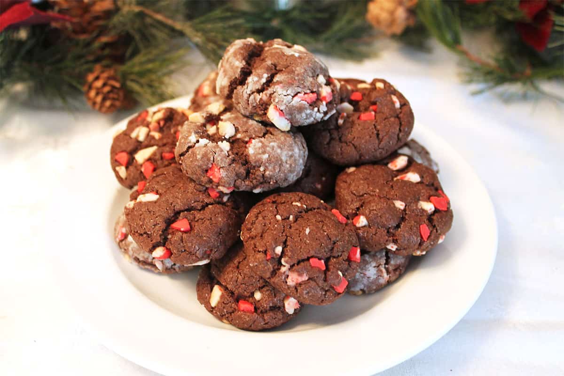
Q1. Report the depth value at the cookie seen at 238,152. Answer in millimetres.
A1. 299 mm, roughly.

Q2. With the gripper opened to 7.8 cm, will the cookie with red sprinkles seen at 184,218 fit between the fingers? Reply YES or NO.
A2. YES

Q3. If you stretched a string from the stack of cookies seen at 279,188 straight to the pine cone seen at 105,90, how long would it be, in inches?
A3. Estimated: 6.2 in.

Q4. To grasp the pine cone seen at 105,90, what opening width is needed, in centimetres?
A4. Close to 2.8 cm.

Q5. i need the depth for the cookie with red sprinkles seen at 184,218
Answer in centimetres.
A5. The cookie with red sprinkles seen at 184,218 sits about 29.6 cm away.

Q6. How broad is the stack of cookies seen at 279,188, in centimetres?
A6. Around 13.8 cm, I'd say.

